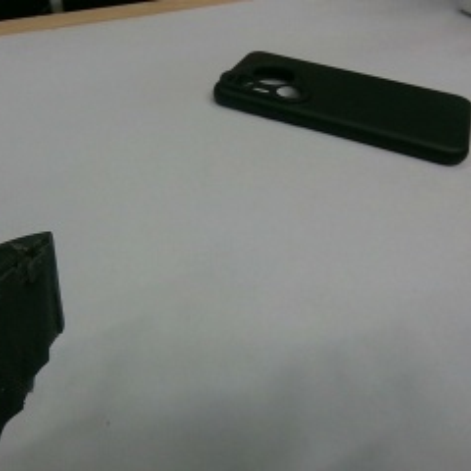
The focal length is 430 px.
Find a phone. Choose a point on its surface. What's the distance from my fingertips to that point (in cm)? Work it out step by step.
Where the fingertips would meet: at (265, 264), depth ~ 11.4 cm
Phone: at (407, 118), depth ~ 26.7 cm
Ahead = object depth - fingertip depth = 26.7 - 11.4 = 15.3 cm
Right of the fingertips ~ 10.2 cm
Down from the fingertips ~ -8.1 cm
Straight-line distance = sqrt(ahead**2 + right**2 + down**2) = sqrt(15.3**2 + 10.2**2 + (-8.1)**2) = 20.1 cm
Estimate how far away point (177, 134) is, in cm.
26.3
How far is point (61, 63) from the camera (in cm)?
32.5
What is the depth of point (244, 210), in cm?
21.6
